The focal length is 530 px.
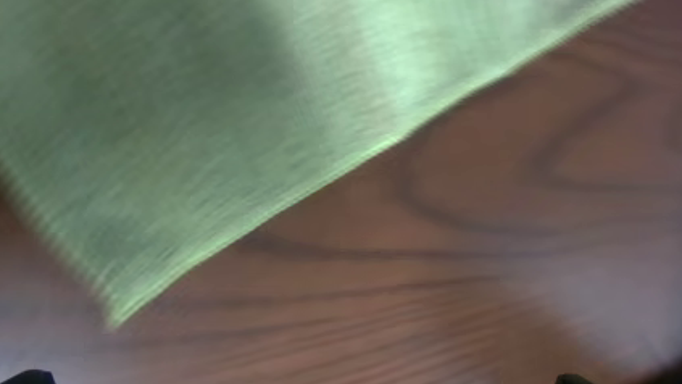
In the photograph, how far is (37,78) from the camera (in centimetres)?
13.9

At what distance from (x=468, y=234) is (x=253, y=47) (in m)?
0.131

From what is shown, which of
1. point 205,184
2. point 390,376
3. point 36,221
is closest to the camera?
point 36,221

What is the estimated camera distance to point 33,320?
141 millimetres

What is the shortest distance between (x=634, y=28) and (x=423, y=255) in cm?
20.0

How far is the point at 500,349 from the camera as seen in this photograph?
264 millimetres

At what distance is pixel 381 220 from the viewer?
21.6cm

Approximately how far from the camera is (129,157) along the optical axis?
0.507 feet

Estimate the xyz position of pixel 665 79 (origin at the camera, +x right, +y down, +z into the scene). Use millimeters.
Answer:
(200, -69, 343)

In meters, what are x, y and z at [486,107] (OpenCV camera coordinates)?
(0.066, -0.038, 0.248)

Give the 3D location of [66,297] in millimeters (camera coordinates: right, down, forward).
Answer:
(-80, 31, 146)

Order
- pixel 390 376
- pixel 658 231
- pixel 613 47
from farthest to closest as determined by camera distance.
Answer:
pixel 658 231
pixel 613 47
pixel 390 376

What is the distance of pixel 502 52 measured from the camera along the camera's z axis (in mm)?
250

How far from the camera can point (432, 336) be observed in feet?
0.775

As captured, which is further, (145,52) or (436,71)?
(436,71)

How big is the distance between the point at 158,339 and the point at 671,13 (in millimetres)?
354

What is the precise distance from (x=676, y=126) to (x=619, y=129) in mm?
68

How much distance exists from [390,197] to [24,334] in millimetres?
140

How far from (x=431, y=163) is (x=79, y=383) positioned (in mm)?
158

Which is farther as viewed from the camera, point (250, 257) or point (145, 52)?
point (250, 257)

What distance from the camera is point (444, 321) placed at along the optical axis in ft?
0.787

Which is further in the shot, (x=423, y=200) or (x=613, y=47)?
(x=613, y=47)

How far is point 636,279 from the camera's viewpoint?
337 millimetres
